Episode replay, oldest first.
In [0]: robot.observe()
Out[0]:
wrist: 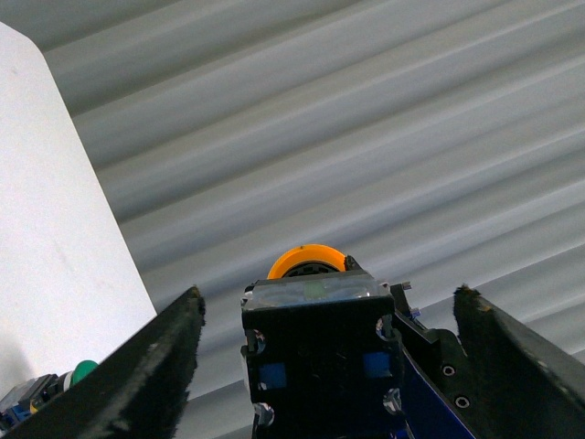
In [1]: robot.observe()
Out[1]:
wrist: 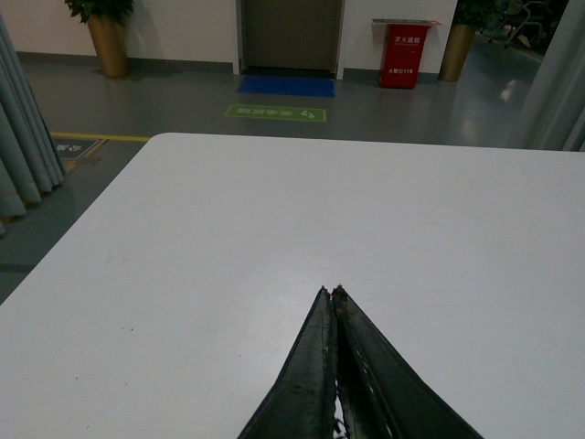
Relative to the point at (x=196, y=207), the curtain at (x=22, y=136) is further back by 891 millimetres.
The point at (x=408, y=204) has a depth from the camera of 476 millimetres.
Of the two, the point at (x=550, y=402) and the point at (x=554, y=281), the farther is the point at (x=554, y=281).
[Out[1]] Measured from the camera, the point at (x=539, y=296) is 343 millimetres away.
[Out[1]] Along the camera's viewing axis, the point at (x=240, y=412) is 236 millimetres out.
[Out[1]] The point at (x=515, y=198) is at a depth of 506 millimetres.
